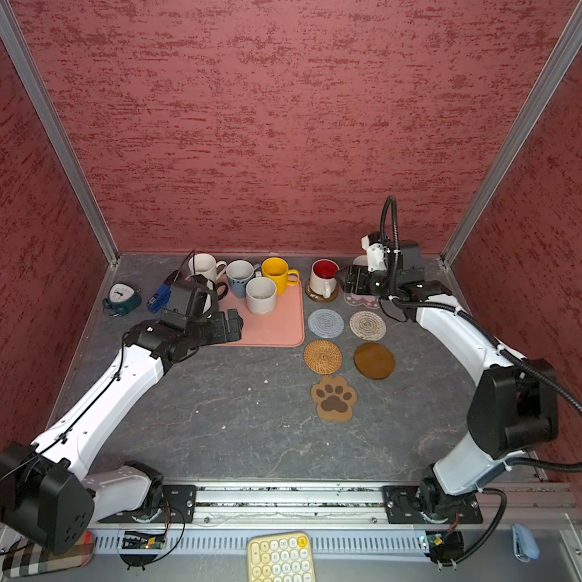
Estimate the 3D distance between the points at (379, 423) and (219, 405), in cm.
40.4
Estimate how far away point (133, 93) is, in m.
0.85
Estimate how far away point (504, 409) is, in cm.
46.3
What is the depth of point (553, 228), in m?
0.82
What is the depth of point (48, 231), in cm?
91.2
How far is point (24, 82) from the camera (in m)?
0.81
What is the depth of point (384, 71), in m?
0.81
